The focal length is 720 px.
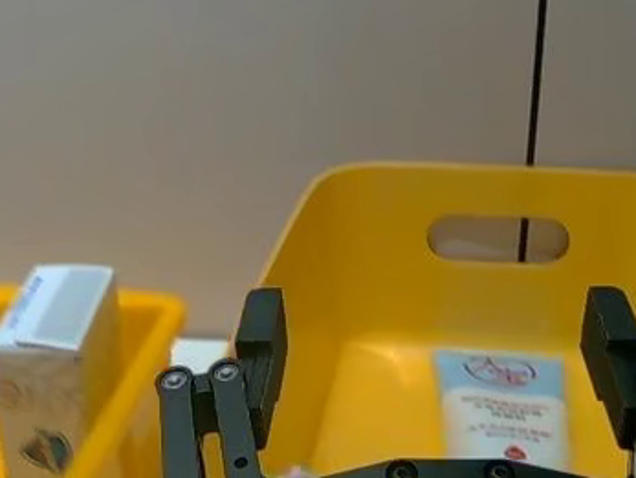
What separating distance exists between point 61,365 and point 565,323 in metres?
0.27

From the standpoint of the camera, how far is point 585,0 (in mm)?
340

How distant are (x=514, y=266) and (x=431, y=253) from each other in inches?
1.90

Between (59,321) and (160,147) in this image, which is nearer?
(59,321)

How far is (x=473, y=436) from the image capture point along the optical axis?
0.34m

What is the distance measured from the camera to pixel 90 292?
1.048ft

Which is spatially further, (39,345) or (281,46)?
(281,46)

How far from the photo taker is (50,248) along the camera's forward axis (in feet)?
1.49

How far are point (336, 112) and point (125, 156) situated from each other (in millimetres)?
124

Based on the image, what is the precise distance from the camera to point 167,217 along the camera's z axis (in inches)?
17.03

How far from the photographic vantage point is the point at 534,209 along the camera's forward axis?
0.39 metres

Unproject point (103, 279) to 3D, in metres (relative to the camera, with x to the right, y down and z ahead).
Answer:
(-0.093, 0.017, 0.329)

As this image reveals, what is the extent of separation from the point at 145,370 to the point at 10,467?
0.06 m

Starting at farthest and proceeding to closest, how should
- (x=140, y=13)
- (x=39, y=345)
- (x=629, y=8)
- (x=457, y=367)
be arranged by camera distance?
1. (x=457, y=367)
2. (x=140, y=13)
3. (x=629, y=8)
4. (x=39, y=345)

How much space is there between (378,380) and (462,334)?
5.8 centimetres

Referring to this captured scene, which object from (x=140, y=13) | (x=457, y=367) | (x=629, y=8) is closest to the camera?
(x=629, y=8)

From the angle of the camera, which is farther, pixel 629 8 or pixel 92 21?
pixel 92 21

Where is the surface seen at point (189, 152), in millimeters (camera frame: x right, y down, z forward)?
(-71, -49, 411)

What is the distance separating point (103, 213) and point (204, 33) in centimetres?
12.9

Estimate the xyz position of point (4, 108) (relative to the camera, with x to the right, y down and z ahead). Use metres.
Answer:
(-0.174, -0.073, 0.413)

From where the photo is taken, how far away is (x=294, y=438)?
0.35 metres

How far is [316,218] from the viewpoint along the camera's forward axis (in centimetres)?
37.8

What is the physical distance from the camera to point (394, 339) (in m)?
0.44
